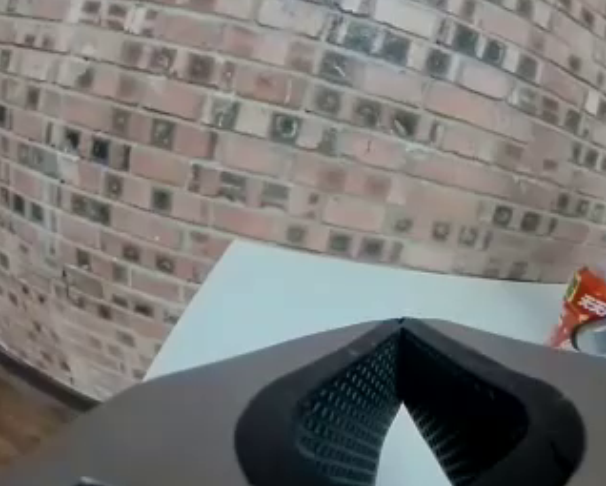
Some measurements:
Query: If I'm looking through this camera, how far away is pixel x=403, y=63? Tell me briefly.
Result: Pixel x=403, y=63 is at a depth of 404 mm.
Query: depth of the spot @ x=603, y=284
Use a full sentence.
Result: The distance from the camera to the spot @ x=603, y=284 is 154 mm.
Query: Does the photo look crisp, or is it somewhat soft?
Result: The photo looks somewhat soft, with fine details blurred.
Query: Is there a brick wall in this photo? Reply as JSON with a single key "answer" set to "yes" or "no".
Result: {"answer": "yes"}
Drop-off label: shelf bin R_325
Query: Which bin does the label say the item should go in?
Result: The label says it should go in shelf bin R_325.
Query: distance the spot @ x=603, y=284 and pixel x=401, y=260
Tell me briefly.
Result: The distance from the spot @ x=603, y=284 to pixel x=401, y=260 is 407 mm.
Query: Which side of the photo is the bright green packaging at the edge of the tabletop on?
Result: The packaging is on the right side, but it is mainly red rather than bright green.
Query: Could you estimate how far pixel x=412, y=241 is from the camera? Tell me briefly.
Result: The camera sees pixel x=412, y=241 at a depth of 540 mm.
